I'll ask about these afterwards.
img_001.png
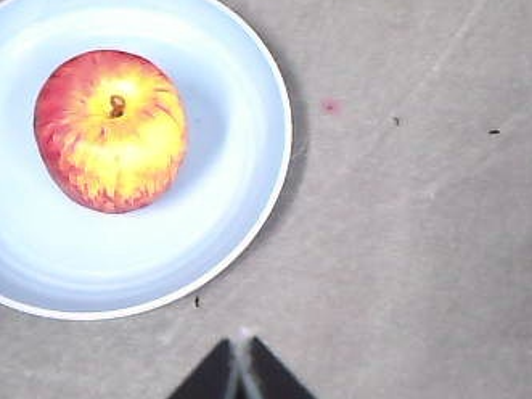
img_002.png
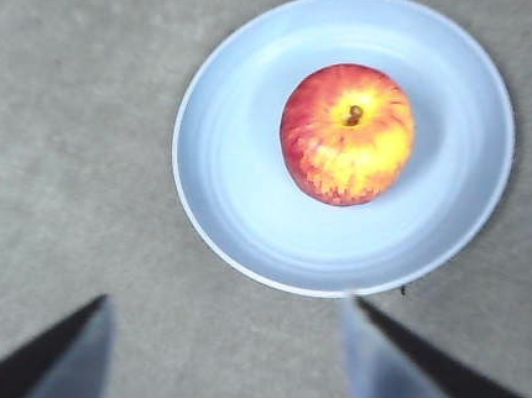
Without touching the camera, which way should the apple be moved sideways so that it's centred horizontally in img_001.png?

right

